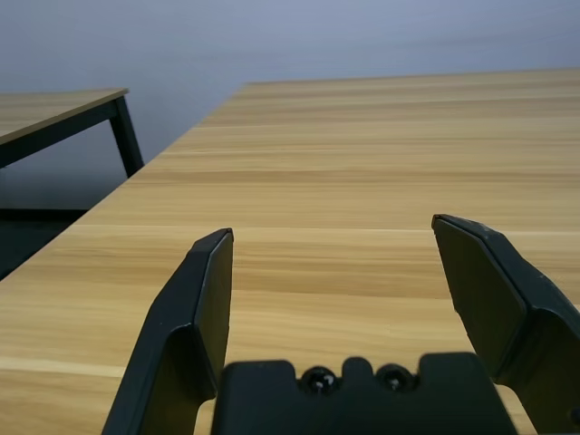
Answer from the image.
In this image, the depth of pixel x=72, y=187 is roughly 135.8 cm.
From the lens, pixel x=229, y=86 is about 101.2 cm away.
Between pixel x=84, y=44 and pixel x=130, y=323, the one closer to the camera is pixel x=130, y=323.
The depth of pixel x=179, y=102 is 107.7 cm.
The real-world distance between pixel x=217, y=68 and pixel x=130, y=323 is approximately 91.4 cm.
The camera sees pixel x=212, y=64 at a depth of 99.4 cm.
